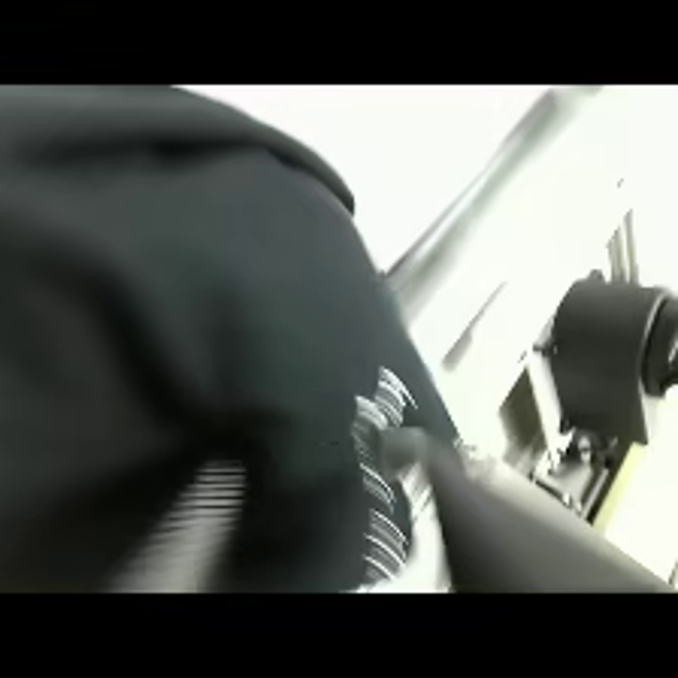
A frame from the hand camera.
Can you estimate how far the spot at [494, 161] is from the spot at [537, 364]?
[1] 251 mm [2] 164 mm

2

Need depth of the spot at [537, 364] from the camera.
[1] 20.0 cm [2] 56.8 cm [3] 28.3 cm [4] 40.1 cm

2

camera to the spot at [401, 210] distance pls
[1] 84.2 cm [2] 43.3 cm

2

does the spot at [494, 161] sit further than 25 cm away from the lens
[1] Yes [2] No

1

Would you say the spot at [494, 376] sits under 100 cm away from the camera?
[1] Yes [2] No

1

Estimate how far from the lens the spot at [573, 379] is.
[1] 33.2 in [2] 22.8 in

2

